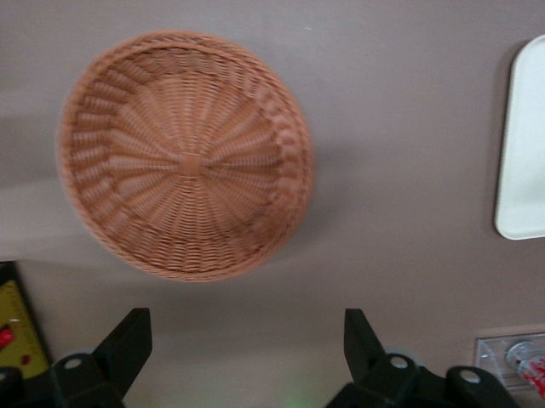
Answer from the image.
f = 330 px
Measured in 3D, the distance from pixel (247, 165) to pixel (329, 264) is 19.0 cm.
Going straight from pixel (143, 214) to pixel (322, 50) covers 30.8 cm.
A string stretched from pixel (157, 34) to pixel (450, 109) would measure 35.6 cm.
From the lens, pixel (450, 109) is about 41.7 cm away.
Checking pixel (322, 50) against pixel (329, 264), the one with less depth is pixel (322, 50).
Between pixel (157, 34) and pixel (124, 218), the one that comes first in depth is pixel (157, 34).
